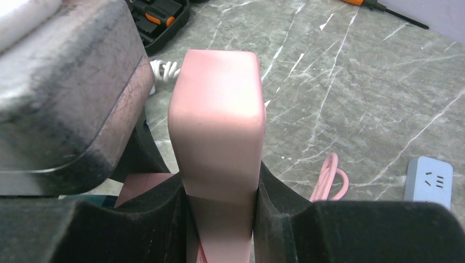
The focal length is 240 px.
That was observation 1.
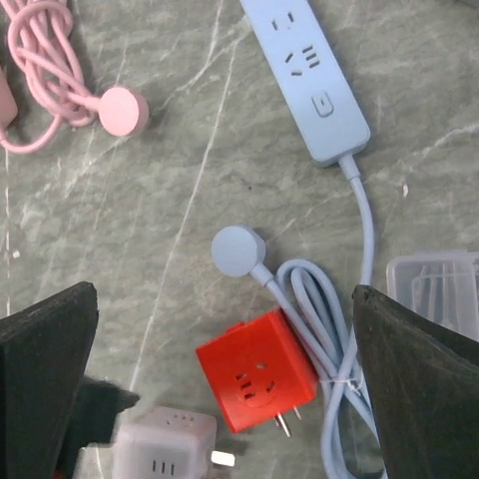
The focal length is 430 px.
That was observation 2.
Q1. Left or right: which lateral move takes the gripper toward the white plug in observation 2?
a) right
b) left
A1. b

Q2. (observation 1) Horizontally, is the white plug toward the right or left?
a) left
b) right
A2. b

